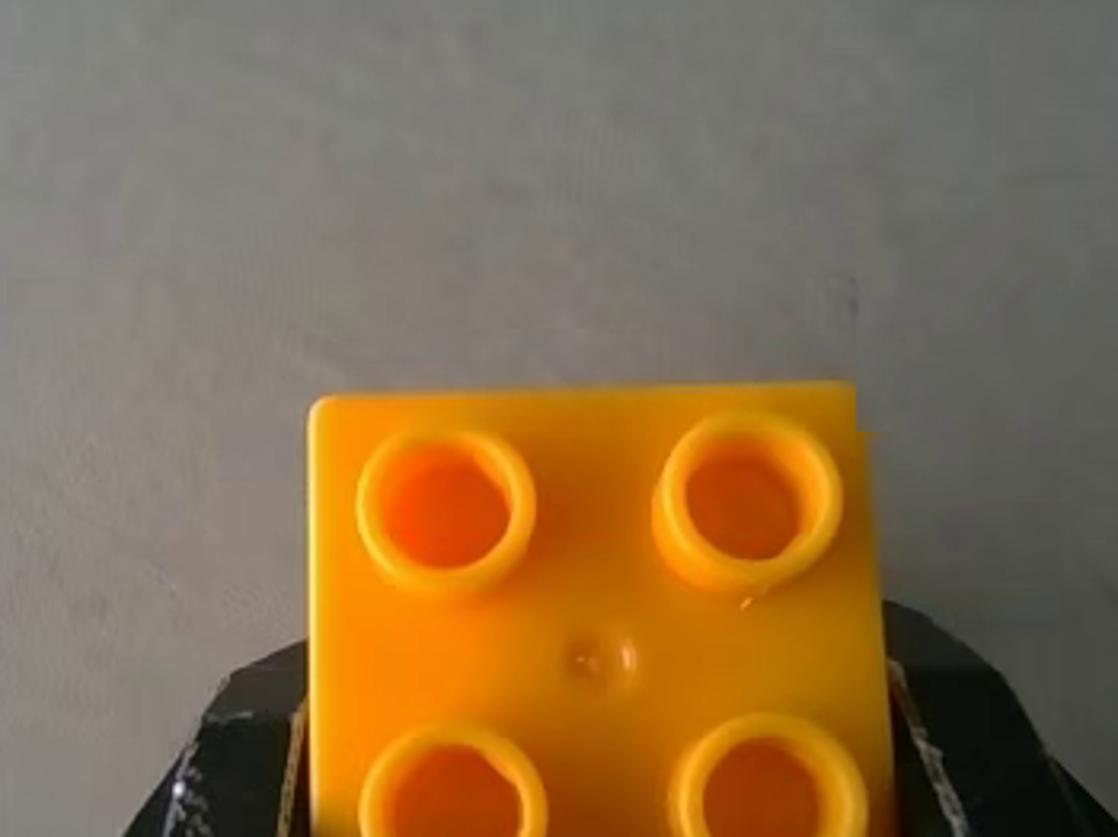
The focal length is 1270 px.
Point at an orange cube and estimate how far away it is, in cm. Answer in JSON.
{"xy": [598, 714], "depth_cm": 7.2}
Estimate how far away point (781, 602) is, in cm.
7.4
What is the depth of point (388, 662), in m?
0.073
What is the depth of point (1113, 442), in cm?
12.5
